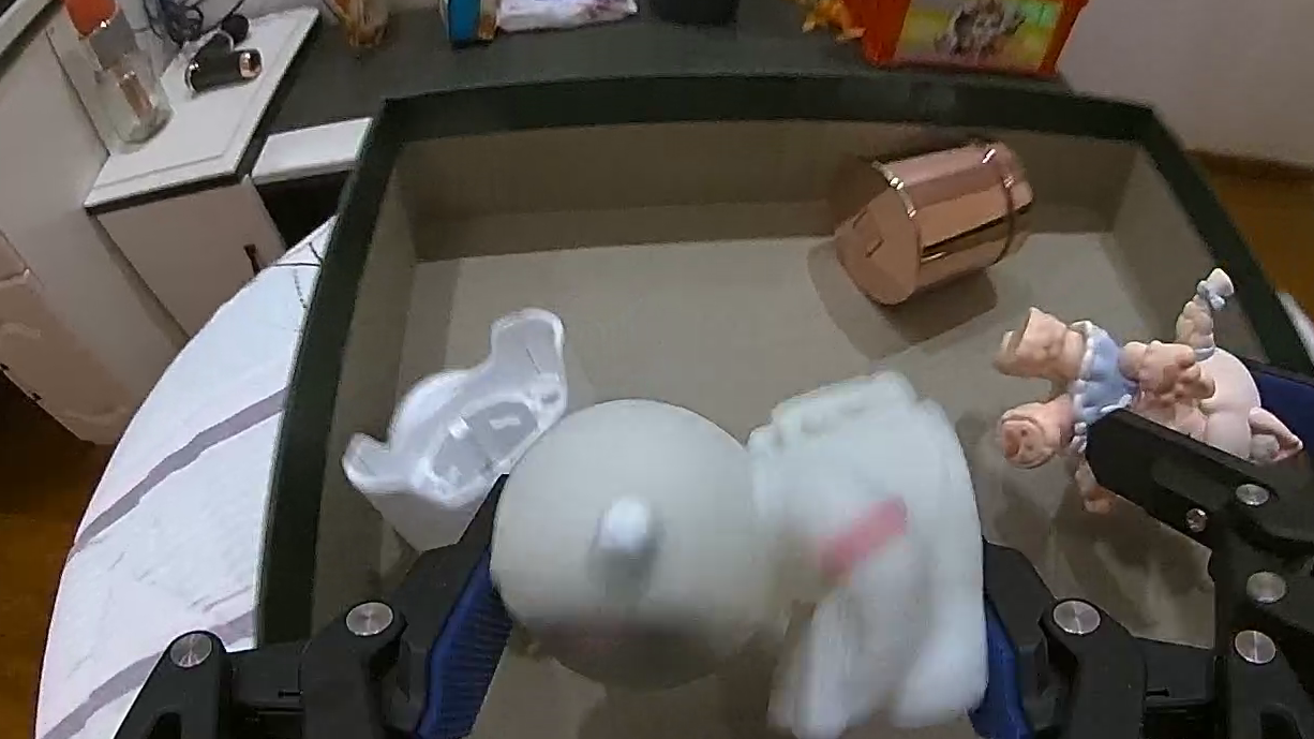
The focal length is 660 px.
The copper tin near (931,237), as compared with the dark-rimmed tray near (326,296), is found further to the right in the image.
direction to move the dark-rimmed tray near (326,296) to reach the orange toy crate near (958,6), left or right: right
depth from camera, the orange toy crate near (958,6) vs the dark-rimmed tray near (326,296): farther
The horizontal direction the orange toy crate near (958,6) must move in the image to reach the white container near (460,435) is left.
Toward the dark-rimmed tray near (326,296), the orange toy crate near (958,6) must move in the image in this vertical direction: down.
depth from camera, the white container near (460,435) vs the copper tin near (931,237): closer
